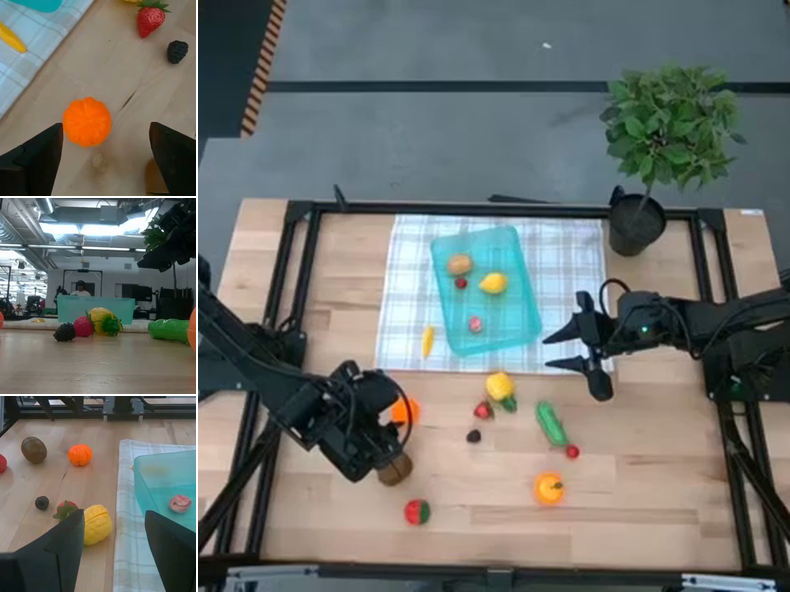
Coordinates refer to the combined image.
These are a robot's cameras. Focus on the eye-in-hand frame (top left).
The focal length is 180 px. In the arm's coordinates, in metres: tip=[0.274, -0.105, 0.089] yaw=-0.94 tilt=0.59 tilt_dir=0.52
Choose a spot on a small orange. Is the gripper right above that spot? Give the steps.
Small orange: pixel (86, 121)
Going straight down, the gripper lands at: (92, 134)
Offset right in the image ≈ -0.006 m
Offset up in the image ≈ 0.013 m
Image right, in the arm's axes = (cos(yaw), sin(yaw)) = (cos(-0.94), sin(-0.94)) = (0.590, -0.808)
Image up, in the arm's axes = (-sin(yaw), cos(yaw)) = (0.808, 0.590)
Move = offset right × image right + offset up × image up = -0.006 × (0.590, -0.808) + 0.013 × (0.808, 0.590) = (0.007, 0.013) m
New position = tip + move = (0.274, -0.105) + (0.007, 0.013) = (0.281, -0.092) m
Length of the move = √(0.007² + 0.013²) = 0.015 m
Lined up (within 0.02 m)? 0.015 < 0.02, so yes
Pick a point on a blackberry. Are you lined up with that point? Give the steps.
Blackberry: pixel (177, 51)
Going straight down, the gripper lands at: (92, 134)
Offset right in the image ≈ 0.103 m
Offset up in the image ≈ 0.097 m
Image right, in the arm's axes = (cos(yaw), sin(yaw)) = (cos(-0.94), sin(-0.94)) = (0.590, -0.808)
Image up, in the arm's axes = (-sin(yaw), cos(yaw)) = (0.808, 0.590)
Move = offset right × image right + offset up × image up = 0.103 × (0.590, -0.808) + 0.097 × (0.808, 0.590) = (0.139, -0.026) m
New position = tip + move = (0.274, -0.105) + (0.139, -0.026) = (0.413, -0.131) m
Length of the move = √(0.139² + (-0.026)²) = 0.141 m
Lined up (within 0.02 m)? 0.141 ≥ 0.02, so no
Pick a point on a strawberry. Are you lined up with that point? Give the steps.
Strawberry: pixel (150, 19)
Going straight down, the gripper lands at: (92, 134)
Offset right in the image ≈ 0.070 m
Offset up in the image ≈ 0.135 m
Image right, in the arm's axes = (cos(yaw), sin(yaw)) = (cos(-0.94), sin(-0.94)) = (0.590, -0.808)
Image up, in the arm's axes = (-sin(yaw), cos(yaw)) = (0.808, 0.590)
Move = offset right × image right + offset up × image up = 0.070 × (0.590, -0.808) + 0.135 × (0.808, 0.590) = (0.150, 0.023) m
New position = tip + move = (0.274, -0.105) + (0.150, 0.023) = (0.424, -0.082) m
Length of the move = √(0.150² + 0.023²) = 0.152 m
Lined up (within 0.02 m)? 0.152 ≥ 0.02, so no
